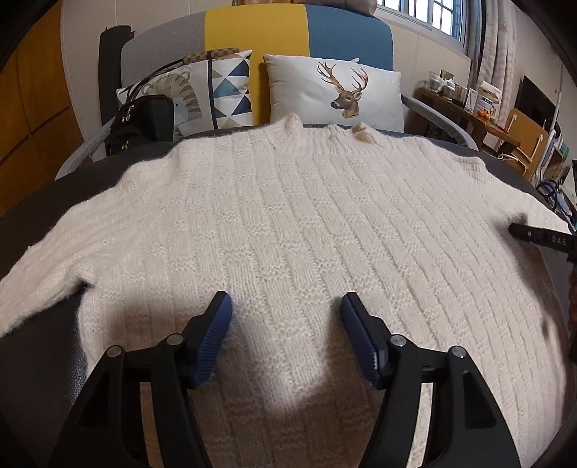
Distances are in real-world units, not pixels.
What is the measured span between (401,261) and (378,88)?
29.45 inches

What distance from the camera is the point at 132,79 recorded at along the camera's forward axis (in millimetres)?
534

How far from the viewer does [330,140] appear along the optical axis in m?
0.249

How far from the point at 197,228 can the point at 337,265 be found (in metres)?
0.105

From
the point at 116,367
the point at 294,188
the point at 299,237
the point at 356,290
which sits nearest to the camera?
the point at 116,367

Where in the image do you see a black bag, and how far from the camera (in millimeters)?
(144, 118), 474 millimeters

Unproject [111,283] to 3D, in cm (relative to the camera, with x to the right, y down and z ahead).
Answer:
(-12.2, 3.1, 12.2)

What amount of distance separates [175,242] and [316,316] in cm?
11.1

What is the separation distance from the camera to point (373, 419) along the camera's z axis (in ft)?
0.259

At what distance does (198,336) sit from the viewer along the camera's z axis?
0.077 m

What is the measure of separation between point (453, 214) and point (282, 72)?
66.4cm

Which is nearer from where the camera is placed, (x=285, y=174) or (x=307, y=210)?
(x=307, y=210)

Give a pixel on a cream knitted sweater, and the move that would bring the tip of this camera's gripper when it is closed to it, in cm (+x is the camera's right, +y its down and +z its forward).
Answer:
[288, 223], offset (0.4, -4.8, 3.6)

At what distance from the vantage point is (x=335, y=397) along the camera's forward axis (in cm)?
9.0

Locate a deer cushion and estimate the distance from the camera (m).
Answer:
(339, 93), 0.585 m

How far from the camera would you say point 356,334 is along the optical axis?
0.090 metres

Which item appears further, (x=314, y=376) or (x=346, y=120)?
(x=346, y=120)

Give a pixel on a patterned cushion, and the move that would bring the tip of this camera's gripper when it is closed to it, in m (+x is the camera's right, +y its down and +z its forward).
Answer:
[216, 93], offset (-0.205, -0.483, 0.420)

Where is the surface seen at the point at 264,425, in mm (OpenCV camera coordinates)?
(-10, 91, 81)

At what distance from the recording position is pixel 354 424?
0.079 m

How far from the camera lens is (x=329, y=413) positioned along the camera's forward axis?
0.085 m

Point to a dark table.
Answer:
(32,201)
